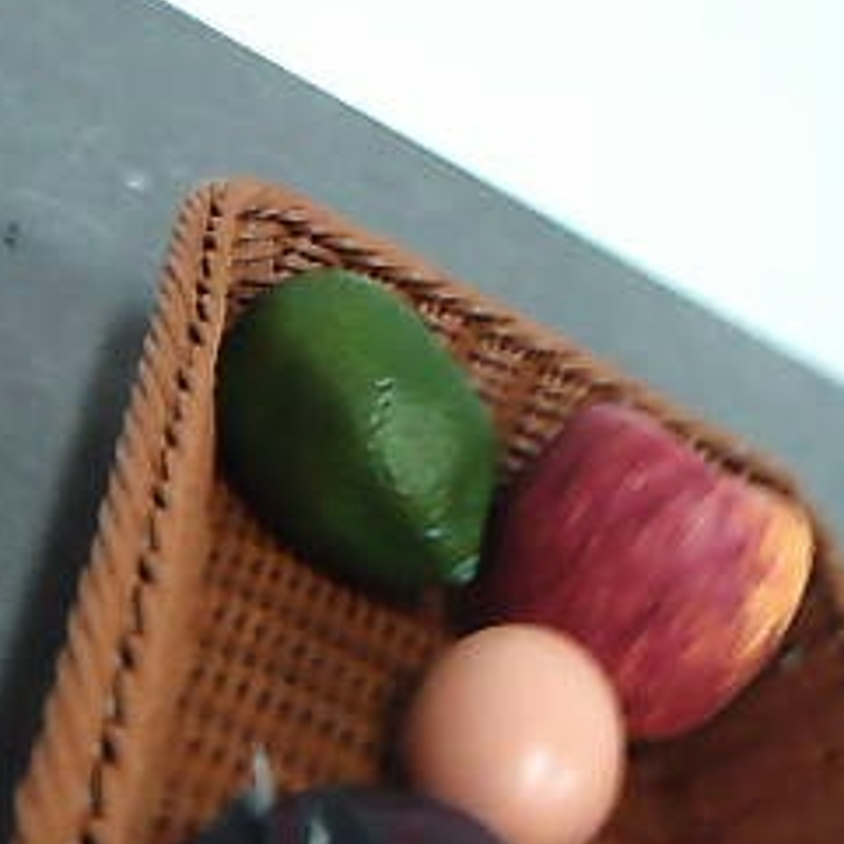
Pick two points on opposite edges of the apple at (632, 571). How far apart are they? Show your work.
Actual span: about 7.0 cm
Opposite edges: (509, 498), (774, 656)
Span in the image = sqrt((774 - 509)^2 + (656 - 498)^2) = 309 px
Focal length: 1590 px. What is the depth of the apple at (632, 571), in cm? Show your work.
Depth = focal length * actual span / span in the image = 1590 * 7.0 / 309 = 36.0 cm
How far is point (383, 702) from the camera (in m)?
0.356
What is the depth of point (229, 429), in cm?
38.0
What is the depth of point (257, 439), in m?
0.373
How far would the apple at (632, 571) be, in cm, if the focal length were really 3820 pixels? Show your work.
Depth = focal length * actual span / span in the image = 3820 * 7.0 / 309 = 86.5 cm
